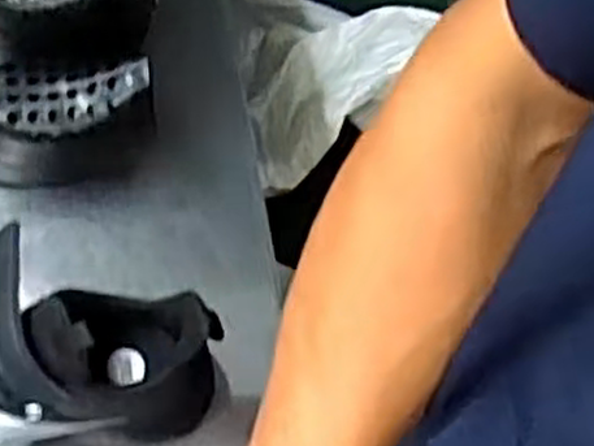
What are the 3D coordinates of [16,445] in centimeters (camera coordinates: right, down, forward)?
(-15.6, 12.5, 51.7)

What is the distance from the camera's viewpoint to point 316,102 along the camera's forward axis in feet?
3.83

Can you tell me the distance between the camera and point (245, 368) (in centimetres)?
67.1

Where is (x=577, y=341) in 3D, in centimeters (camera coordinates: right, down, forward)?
(8.2, 3.5, 32.8)

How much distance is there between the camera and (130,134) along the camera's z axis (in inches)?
26.74

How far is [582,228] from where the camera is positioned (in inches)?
12.40

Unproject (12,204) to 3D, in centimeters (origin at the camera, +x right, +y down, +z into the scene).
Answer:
(-19.9, -1.1, 64.0)

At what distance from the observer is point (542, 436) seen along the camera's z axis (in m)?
0.35

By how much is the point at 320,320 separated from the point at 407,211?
0.06 meters

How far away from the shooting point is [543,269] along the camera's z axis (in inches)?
13.30

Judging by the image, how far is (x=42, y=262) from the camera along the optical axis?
0.61m

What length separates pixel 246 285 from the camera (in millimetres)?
665

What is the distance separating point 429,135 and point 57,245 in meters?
0.33

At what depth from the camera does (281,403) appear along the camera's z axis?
15.80 inches

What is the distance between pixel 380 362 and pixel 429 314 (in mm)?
27
